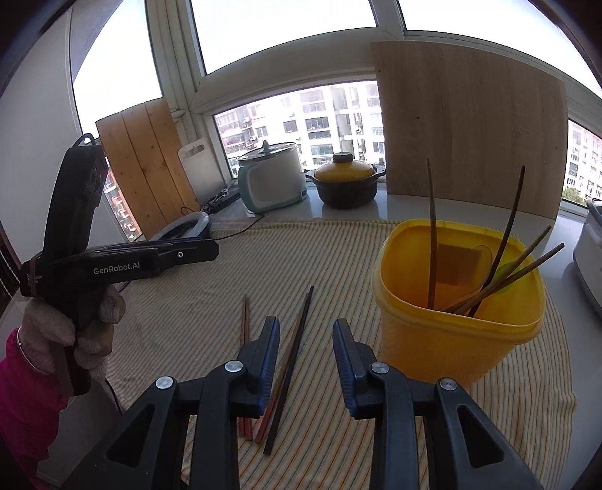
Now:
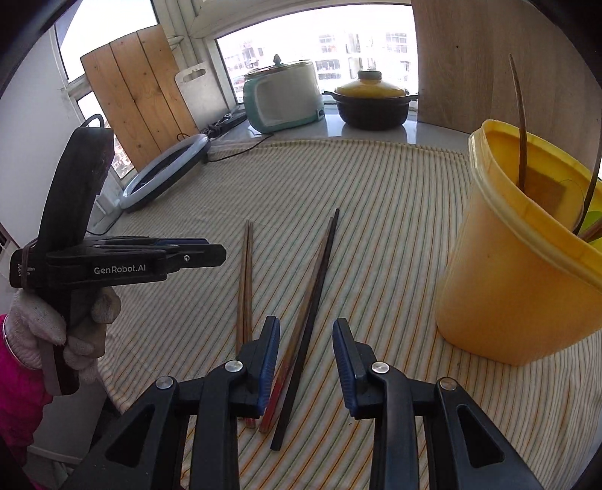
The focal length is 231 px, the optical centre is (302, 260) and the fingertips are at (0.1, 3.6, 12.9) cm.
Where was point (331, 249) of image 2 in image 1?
[306, 317]
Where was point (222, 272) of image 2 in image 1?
[227, 334]
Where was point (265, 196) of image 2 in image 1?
[258, 274]
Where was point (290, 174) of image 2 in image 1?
[277, 255]
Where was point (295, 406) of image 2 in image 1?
[281, 424]
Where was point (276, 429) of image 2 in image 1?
[267, 440]
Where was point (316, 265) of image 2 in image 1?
[295, 329]
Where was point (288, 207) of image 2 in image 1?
[275, 284]
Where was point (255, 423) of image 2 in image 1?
[252, 435]
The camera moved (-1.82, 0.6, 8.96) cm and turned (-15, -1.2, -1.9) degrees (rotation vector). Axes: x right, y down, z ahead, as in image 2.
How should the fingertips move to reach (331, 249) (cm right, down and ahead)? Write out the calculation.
In image 1: (306, 317)
Lens distortion: small
Corrected for the turn = (306, 317) rotated by (15, 1.2, 1.9) degrees = (310, 256)
Shift in x = 310 - 331 = -21 px
Pixels from centre = 310 - 302 = 8 px
Depth = (focal length × move right - pixels from centre × move ahead) / shift = (231 × (-1.82) - 8 × 8.96) / (-21) = (-420.42 - 71.68) / (-21) = -492.1 / (-21) = 23.4 cm
Right of the camera = (x - centre x) × depth / focal length = (331 - 302) × 23.4 / 231 = 2.9 cm
Down from the camera = (y - centre y) × depth / focal length = (249 - 260) × 23.4 / 231 = -1.1 cm
From the fingertips = (right, down, depth) - fingertips = (2.9, -1.1, 23.4) - (0.1, 3.6, 12.9) = (2.8, -4.7, 10.5) cm
Between the fingers? no
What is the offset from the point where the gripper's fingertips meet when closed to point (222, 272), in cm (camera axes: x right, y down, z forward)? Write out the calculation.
In image 1: (227, 334)
Lens distortion: too large to triangulate
Depth by eye ≈ 24.1 cm
Right of the camera ≈ -8.7 cm
Down from the camera ≈ 1.3 cm
From the fingertips = (right, down, depth) - fingertips = (-8.7, 1.3, 24.1) - (0.1, 3.6, 12.9) = (-8.8, -2.3, 11.2) cm
Between the fingers? no
